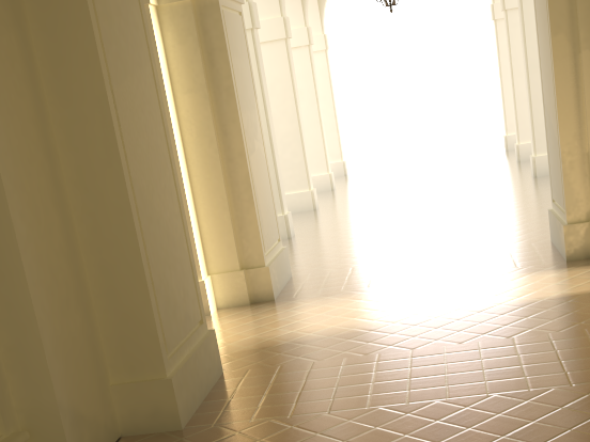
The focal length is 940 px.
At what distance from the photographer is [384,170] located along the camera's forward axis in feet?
90.7

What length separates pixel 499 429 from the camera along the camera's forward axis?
6.02 m

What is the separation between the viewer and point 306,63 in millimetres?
23915

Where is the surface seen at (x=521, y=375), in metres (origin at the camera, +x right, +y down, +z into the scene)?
(1.74, 1.18, 7.07)

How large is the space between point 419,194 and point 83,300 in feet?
45.4

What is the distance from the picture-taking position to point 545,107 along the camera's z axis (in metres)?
11.9

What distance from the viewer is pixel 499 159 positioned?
2499 cm

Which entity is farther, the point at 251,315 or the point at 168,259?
the point at 251,315

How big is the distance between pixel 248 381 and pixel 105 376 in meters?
1.50

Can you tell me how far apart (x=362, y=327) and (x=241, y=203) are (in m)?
2.74

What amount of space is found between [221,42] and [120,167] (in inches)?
182

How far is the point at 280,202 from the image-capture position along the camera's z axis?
1671cm

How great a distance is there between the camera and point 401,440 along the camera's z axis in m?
6.12

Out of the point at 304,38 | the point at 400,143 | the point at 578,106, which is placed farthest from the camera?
the point at 400,143

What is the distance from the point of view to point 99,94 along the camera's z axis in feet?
22.5

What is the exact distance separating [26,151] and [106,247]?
3.17ft

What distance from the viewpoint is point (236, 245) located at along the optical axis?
11.5 metres

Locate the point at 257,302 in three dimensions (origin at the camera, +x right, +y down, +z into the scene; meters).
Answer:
(-0.47, 1.01, 11.53)

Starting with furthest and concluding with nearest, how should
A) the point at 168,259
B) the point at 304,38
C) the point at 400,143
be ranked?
the point at 400,143
the point at 304,38
the point at 168,259

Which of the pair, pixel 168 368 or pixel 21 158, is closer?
pixel 21 158

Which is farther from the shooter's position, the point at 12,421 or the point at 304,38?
the point at 304,38

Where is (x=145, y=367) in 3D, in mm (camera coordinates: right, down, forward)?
(-1145, 1122, 7110)

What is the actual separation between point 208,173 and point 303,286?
1934mm
